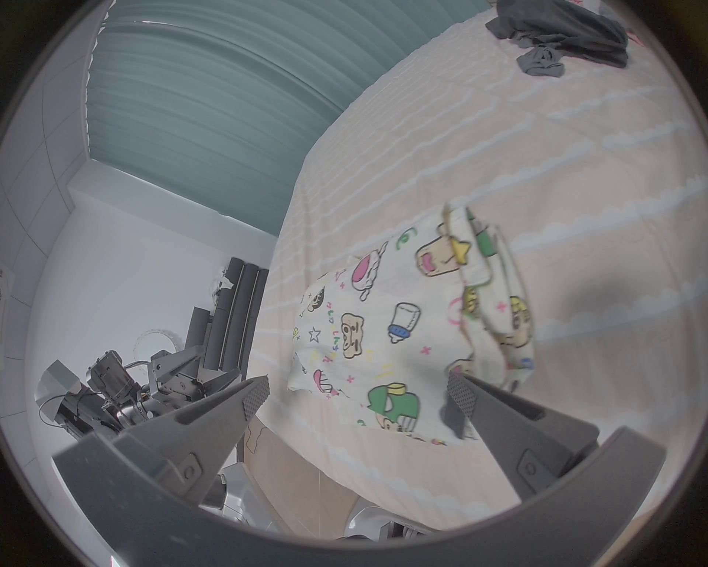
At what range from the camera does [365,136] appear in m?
0.485

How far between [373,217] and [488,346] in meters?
0.263

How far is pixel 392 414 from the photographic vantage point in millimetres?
128

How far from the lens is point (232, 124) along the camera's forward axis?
3.448 ft

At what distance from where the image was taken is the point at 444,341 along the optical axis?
0.134m

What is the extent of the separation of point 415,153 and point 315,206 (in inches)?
14.40

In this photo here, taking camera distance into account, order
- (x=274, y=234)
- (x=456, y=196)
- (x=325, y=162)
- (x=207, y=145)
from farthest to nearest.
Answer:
(x=274, y=234) > (x=207, y=145) > (x=325, y=162) > (x=456, y=196)

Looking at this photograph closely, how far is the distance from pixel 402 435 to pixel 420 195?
29.2 centimetres

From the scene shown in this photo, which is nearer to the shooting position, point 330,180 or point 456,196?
point 456,196

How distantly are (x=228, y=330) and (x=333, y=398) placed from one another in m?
1.939

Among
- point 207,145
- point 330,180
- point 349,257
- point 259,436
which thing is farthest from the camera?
point 259,436

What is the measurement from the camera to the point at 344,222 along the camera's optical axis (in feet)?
1.272

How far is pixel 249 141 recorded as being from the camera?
1211mm

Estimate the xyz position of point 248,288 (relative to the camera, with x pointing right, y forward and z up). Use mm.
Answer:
(-1138, 1918, -49)

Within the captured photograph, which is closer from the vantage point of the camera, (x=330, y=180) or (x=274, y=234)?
(x=330, y=180)

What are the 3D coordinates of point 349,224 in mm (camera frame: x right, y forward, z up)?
(-7, 368, 118)

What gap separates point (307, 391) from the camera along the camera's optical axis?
29.5 centimetres

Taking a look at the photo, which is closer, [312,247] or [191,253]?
[312,247]

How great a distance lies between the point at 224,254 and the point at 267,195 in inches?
31.64

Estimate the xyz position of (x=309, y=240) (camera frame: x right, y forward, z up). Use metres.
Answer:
(-0.118, 0.503, 0.119)

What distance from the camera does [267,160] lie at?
140.7cm

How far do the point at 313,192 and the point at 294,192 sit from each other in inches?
15.16

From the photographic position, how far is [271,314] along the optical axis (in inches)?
21.99
